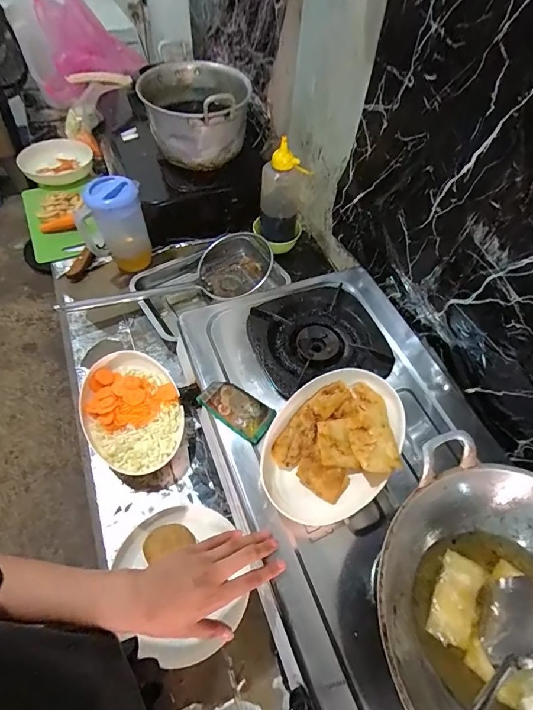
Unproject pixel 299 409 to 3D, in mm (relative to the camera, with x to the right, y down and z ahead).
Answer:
(47, 77, 553)

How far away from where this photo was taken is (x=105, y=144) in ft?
3.435

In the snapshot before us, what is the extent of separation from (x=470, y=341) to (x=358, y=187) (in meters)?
0.369

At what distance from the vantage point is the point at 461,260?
57.9 cm

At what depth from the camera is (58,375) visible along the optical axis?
1669 millimetres

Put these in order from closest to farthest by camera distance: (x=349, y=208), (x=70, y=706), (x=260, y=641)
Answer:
(x=70, y=706) < (x=260, y=641) < (x=349, y=208)

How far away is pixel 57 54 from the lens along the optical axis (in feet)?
3.529

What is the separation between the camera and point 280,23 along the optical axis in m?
0.831

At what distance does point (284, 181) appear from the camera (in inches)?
31.18

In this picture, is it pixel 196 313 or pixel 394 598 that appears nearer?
pixel 394 598

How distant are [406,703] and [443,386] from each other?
0.463 metres

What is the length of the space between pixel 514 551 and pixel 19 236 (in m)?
2.532

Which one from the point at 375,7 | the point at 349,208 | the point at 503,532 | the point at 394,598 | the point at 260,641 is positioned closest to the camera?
the point at 394,598

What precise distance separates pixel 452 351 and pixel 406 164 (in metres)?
0.313

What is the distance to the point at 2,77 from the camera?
1454mm

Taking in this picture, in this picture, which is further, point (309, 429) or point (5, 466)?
point (5, 466)

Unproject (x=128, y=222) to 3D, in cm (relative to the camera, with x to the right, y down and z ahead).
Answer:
(-29.6, -28.4, 83.3)

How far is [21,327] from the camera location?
6.154ft

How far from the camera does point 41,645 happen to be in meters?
0.298

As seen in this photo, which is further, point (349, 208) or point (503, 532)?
point (349, 208)

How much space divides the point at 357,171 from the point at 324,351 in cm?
36.8

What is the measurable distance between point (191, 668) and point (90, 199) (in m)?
0.793

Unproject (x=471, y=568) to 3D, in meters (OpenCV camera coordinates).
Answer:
(0.231, 0.241, 0.436)
